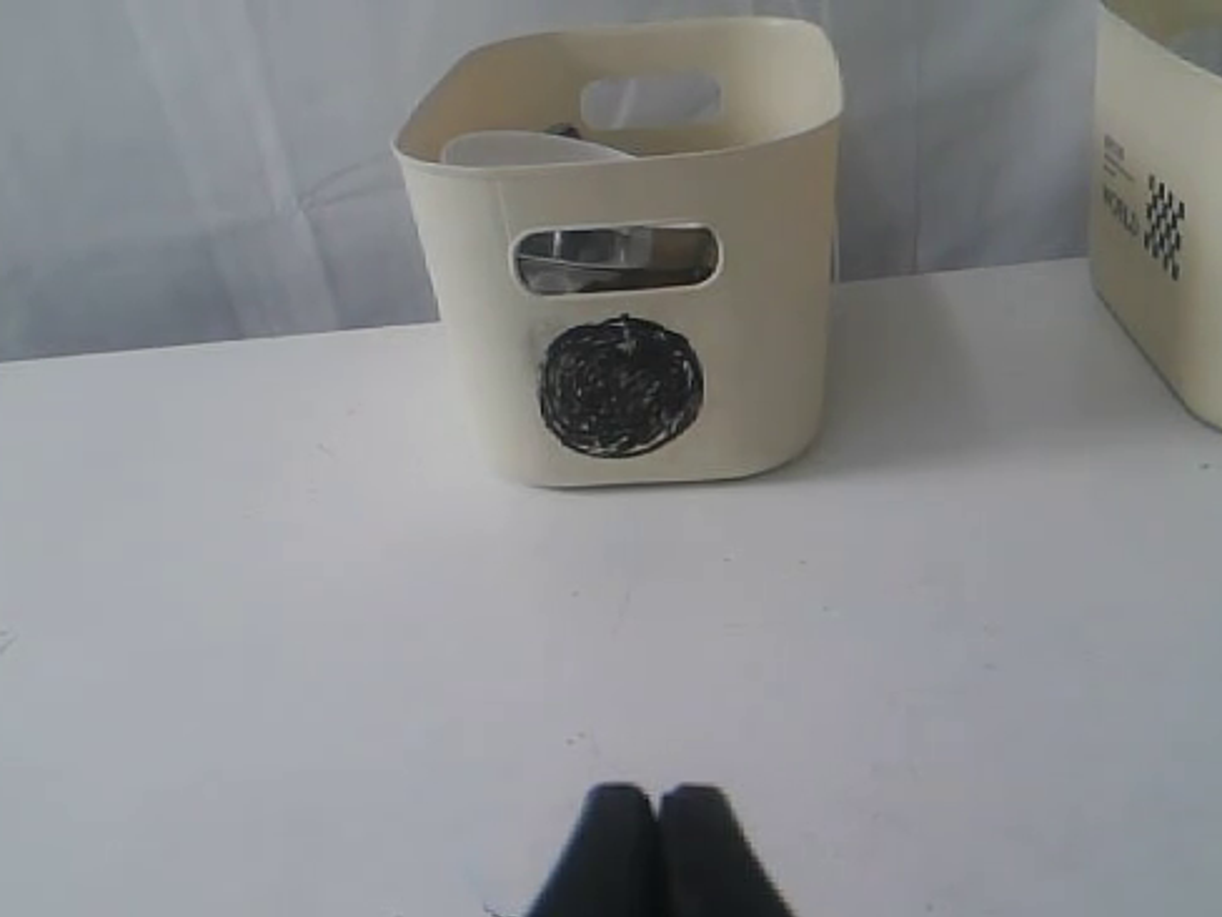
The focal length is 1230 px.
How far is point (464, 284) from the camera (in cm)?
47.9
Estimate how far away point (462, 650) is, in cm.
44.4
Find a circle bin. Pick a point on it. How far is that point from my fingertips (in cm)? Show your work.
Where the fingertips would meet: pixel (656, 874), depth ~ 12.0 cm
Circle bin: pixel (647, 377), depth ~ 49.1 cm
Forward = object depth - fingertip depth = 49.1 - 12.0 = 37.1 cm
Right of the fingertips ~ 0.2 cm
Down from the fingertips ~ -9.9 cm
Straight-line distance = sqrt(forward**2 + right**2 + down**2) = sqrt(37.1**2 + 0.2**2 + (-9.9)**2) = 38.4 cm
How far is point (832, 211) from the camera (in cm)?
47.8
